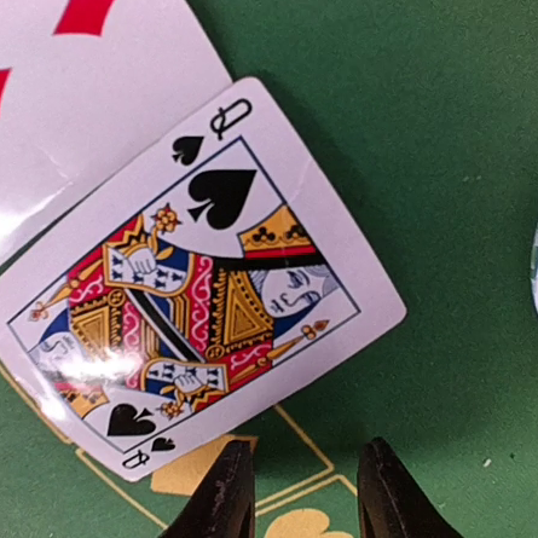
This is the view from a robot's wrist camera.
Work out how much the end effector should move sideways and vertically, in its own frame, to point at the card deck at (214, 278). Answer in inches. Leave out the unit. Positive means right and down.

(-0.7, -1.9)

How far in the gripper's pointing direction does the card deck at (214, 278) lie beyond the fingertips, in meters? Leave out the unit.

0.006

